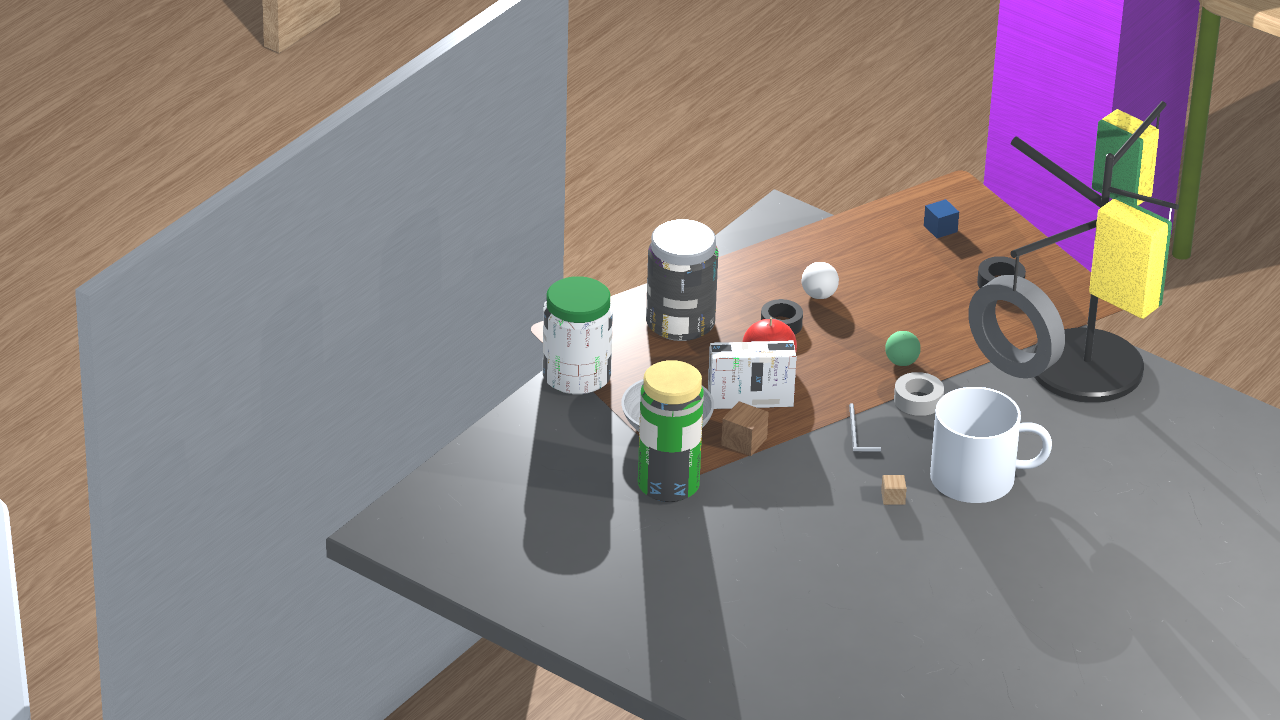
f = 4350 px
Can you tell if the ball seen at (x=903, y=348) is more than 10 metres away from the camera?
Options: Yes | No
No

Looking at this photo, what's the depth of the jar seen at (x=577, y=335)?
Options: 1.11 metres | 4.79 metres | 2.30 metres | 0.53 metres
4.79 metres

Camera-to-spot at (x=371, y=431) range?
Options: 5.26 metres | 9.85 metres
5.26 metres

